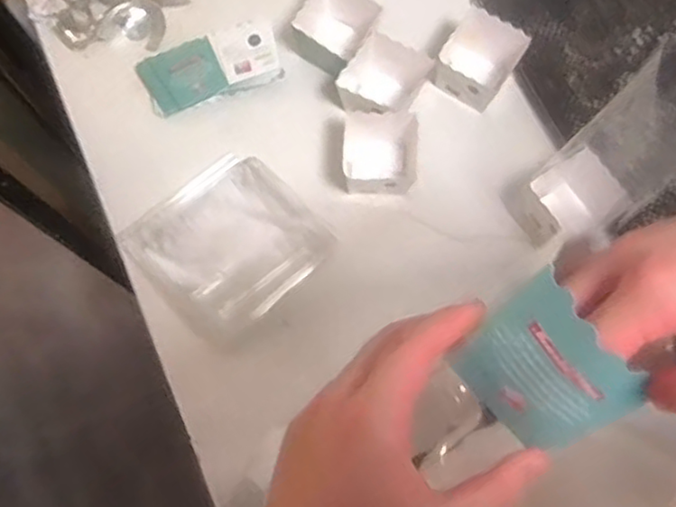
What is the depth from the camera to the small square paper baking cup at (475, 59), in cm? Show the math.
Opposite edges: (503, 21), (452, 96)
Actual size across the line of sight ≈ 12.6 cm
Size in the image = √((503 - 452)² + (96 - 21)²) = 91 px
Focal length ≈ 670 px
Depth = focal length · actual size / size in the image = 670 · 12.6 / 91 = 92.8 cm
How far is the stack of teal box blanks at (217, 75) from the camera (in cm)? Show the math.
Opposite edges: (145, 89), (276, 44)
Actual size across the line of sight ≈ 19.4 cm
Size in the image = √((276 - 145)² + (89 - 44)²) = 139 px
Depth = focal length · actual size / size in the image = 670 · 19.4 / 139 = 93.5 cm
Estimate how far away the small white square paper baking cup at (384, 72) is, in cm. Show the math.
Opposite edges: (396, 41), (351, 111)
Actual size across the line of sight ≈ 11.4 cm
Size in the image = √((396 - 351)² + (111 - 41)²) = 83 px
Depth = focal length · actual size / size in the image = 670 · 11.4 / 83 = 92.0 cm
